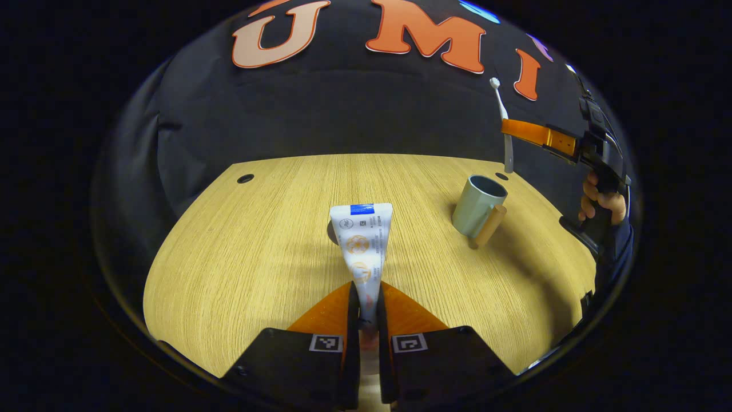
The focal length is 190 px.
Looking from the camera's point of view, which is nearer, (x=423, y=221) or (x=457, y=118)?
(x=423, y=221)

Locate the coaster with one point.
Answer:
[332, 231]

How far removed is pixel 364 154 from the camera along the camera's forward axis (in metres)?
0.708

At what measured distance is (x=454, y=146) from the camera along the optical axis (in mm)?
728

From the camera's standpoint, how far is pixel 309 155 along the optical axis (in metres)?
0.685

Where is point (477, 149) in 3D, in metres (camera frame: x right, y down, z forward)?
(0.552, -0.345, 0.737)

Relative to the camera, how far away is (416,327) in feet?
0.234

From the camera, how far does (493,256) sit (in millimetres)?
328

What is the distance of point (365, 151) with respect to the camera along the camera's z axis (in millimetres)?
732

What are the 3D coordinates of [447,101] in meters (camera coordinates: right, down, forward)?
(0.325, -0.491, 0.551)

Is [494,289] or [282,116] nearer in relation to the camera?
[494,289]

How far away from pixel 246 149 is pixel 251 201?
0.378m

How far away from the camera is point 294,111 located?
1.783ft

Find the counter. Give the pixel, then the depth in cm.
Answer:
(257, 240), 33.9 cm

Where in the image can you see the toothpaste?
(362,247)

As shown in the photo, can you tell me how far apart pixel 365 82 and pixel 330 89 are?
12.6 centimetres

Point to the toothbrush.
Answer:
(509, 155)

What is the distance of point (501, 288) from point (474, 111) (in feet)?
2.504

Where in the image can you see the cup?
(478, 206)

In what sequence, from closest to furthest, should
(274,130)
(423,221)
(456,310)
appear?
(456,310)
(423,221)
(274,130)

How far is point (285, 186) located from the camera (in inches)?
19.93

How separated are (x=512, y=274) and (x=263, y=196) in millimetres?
670
